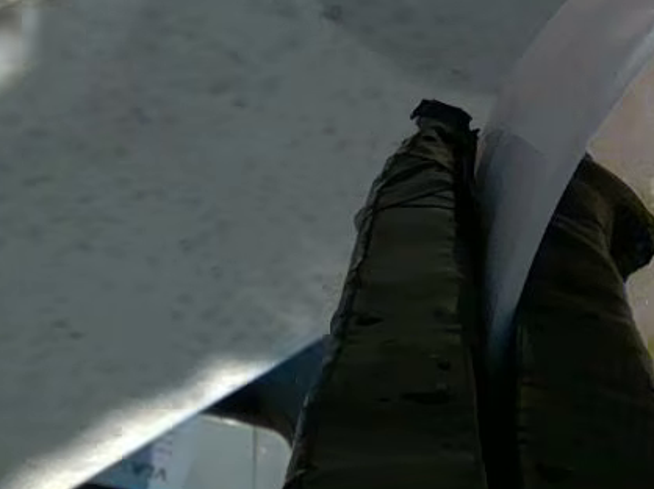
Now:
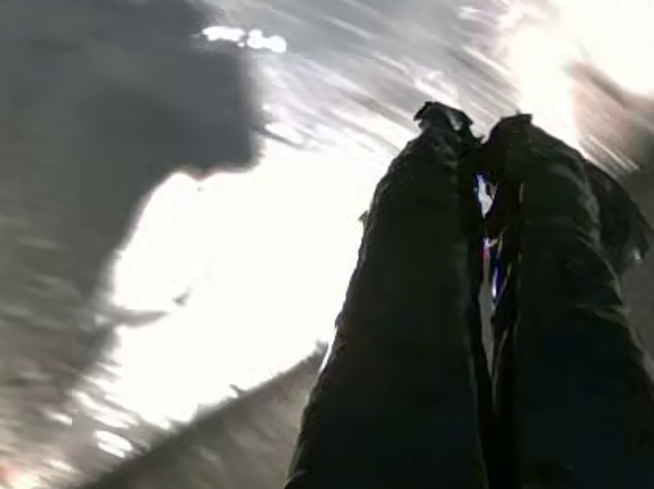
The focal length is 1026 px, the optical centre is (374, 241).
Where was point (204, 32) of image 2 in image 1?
out of view
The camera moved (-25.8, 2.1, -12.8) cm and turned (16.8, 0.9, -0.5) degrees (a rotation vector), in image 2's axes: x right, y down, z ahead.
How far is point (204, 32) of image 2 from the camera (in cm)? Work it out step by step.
Match in image 1: out of view, so can't triangulate
Depth by eye ≈ 49.9 cm
